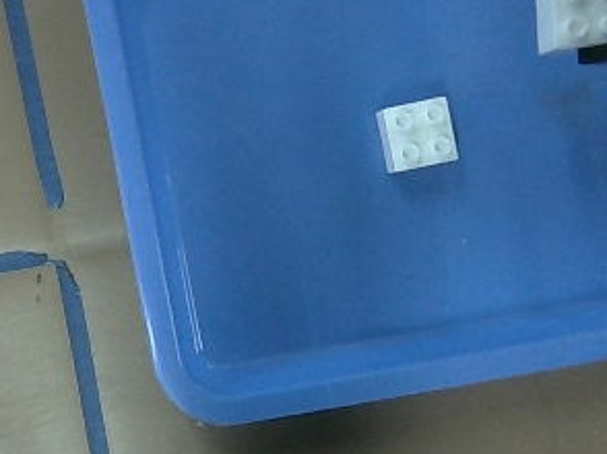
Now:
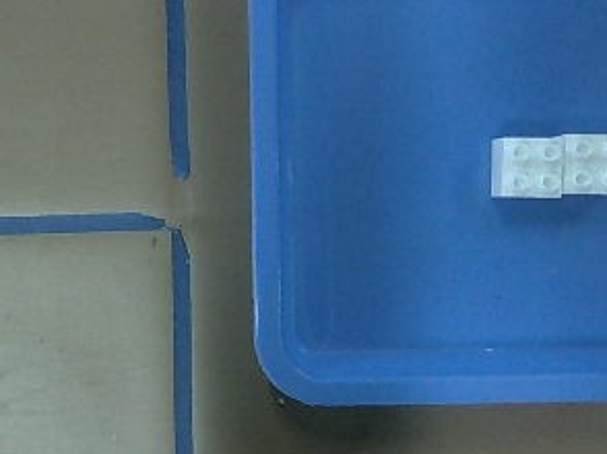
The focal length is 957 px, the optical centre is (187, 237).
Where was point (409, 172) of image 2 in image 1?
[292, 160]
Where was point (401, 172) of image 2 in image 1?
[283, 162]
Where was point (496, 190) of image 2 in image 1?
[390, 166]
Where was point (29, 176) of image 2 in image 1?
out of view
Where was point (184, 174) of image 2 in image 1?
[58, 202]
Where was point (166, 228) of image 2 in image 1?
[49, 262]
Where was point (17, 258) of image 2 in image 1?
out of view
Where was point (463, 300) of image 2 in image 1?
[372, 285]
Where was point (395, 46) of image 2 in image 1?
[254, 30]
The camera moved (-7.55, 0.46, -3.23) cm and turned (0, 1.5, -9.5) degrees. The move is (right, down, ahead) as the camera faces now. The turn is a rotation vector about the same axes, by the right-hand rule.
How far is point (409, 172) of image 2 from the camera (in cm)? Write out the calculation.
Match in image 1: (292, 160)
Lens distortion: small
Without the rotation = (292, 160) rotated by (0, -1.5, 9.5) degrees = (278, 176)
Shift in x = 278 − 409 = -131 px
Pixels from centre = 278 − 187 = 91 px
Depth = (focal length × move right − pixels from centre × move ahead) ÷ shift = (957 × (-7.55) − 91 × (-3.23)) ÷ (-131) = (-7225.35 − (-293.93)) ÷ (-131) = -6931.42 ÷ (-131) = 52.9 cm
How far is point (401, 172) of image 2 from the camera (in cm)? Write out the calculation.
Match in image 1: (283, 162)
Lens distortion: small
Without the rotation = (283, 162) rotated by (0, -1.5, 9.5) degrees = (269, 177)
Shift in x = 269 − 401 = -132 px
Pixels from centre = 269 − 187 = 82 px
Depth = (focal length × move right − pixels from centre × move ahead) ÷ shift = (957 × (-7.55) − 82 × (-3.23)) ÷ (-132) = (-7225.35 − (-264.86)) ÷ (-132) = -6960.49 ÷ (-132) = 52.7 cm
